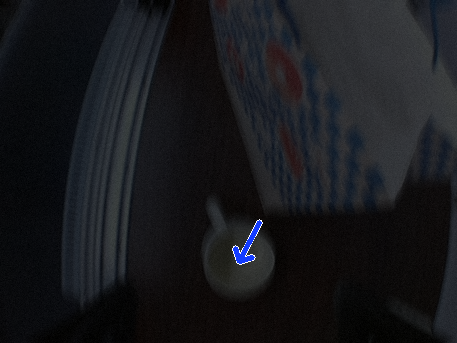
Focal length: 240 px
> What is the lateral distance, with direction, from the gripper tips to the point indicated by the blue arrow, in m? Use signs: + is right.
0.009
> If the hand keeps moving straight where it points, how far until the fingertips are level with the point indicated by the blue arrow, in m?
0.208
